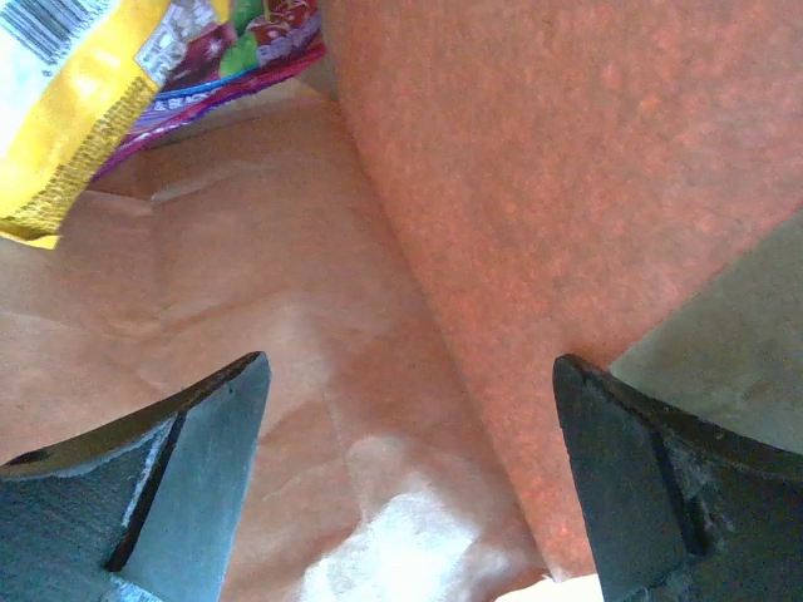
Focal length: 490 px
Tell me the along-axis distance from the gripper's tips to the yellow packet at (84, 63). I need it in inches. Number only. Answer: 3.1
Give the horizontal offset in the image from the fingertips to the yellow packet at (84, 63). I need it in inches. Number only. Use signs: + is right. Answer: -4.2
